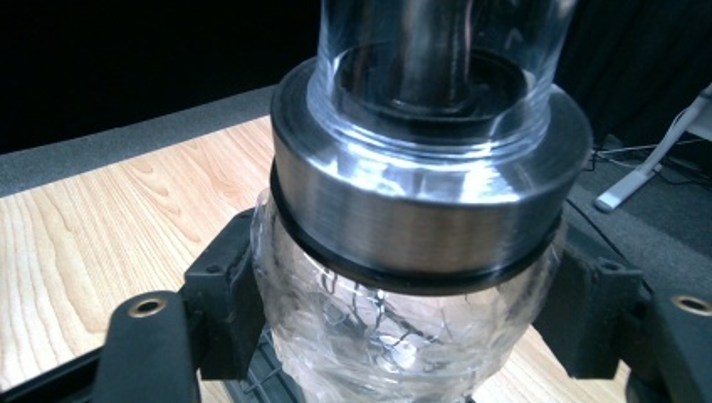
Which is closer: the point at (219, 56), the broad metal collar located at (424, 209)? broad metal collar located at (424, 209)
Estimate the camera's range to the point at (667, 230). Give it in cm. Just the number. 135.9
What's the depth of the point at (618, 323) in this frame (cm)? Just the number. 6.9
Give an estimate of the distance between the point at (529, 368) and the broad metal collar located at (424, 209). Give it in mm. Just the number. 318
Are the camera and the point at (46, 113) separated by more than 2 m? no
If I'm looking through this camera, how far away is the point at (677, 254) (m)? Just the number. 1.272
